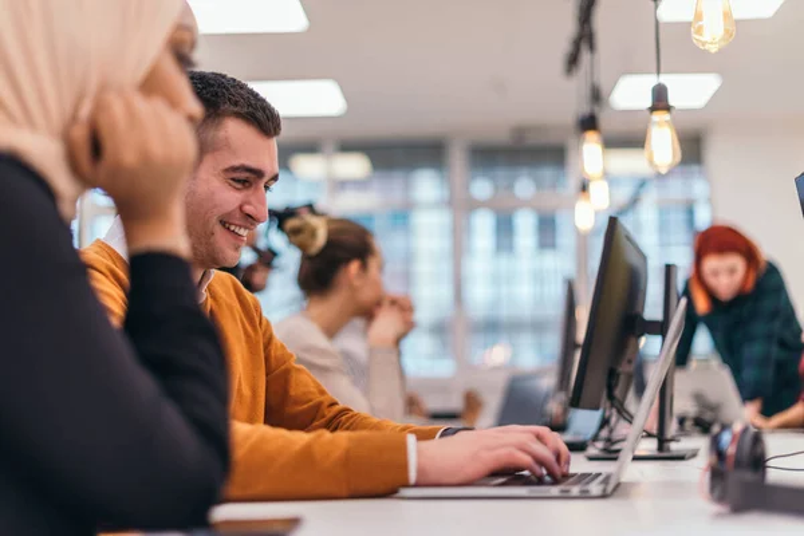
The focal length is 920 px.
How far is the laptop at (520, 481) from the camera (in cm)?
114.9
